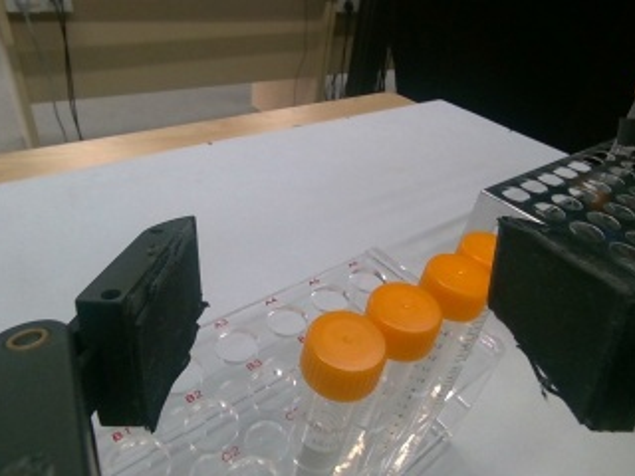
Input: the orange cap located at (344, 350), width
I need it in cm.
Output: I'd put it at 1.9 cm.
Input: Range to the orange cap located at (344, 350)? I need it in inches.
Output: 4.1 in, roughly.
